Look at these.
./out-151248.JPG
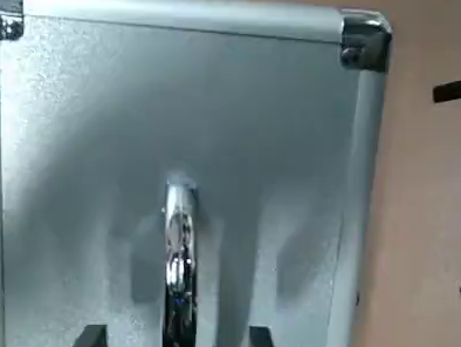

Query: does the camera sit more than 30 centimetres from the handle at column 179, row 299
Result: No.
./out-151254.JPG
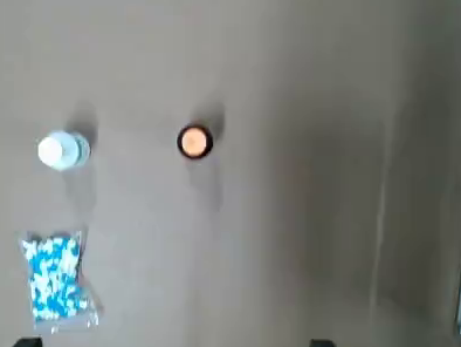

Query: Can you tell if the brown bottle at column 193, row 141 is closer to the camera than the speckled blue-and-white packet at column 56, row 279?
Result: Yes.
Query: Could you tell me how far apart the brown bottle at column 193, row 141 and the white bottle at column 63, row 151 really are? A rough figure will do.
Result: Approx. 16 centimetres.
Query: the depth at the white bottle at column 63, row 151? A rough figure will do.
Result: Approx. 53 centimetres.
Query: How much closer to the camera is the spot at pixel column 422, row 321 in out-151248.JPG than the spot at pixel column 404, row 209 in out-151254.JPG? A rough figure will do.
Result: 28 centimetres.
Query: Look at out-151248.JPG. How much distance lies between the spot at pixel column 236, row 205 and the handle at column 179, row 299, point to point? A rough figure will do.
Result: Approx. 4 centimetres.
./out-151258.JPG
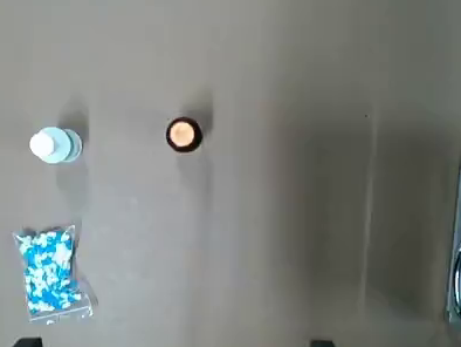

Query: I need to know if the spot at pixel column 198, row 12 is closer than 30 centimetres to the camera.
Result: No.
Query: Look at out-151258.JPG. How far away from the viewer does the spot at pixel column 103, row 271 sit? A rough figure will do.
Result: Approx. 64 centimetres.
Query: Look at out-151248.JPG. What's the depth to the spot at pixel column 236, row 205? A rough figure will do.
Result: Approx. 16 centimetres.
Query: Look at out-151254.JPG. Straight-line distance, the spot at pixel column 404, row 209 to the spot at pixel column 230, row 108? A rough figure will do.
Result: Approx. 28 centimetres.
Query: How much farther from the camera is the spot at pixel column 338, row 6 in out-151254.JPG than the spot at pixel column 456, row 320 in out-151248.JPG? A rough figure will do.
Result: 25 centimetres.
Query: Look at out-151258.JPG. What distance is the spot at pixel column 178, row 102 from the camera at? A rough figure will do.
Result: Approx. 64 centimetres.
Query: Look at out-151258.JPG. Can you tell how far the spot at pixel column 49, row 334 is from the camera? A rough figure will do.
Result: Approx. 64 centimetres.
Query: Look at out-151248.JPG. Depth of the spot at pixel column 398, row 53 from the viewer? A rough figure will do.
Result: Approx. 34 centimetres.
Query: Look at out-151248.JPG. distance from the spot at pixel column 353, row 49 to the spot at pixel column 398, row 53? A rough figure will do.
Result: Approx. 20 centimetres.
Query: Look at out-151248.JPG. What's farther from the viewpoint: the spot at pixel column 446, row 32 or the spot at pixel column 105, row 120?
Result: The spot at pixel column 446, row 32.
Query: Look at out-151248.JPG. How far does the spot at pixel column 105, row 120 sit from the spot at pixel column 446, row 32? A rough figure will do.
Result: Approx. 28 centimetres.
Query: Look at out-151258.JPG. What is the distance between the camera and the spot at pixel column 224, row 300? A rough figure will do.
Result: Approx. 66 centimetres.
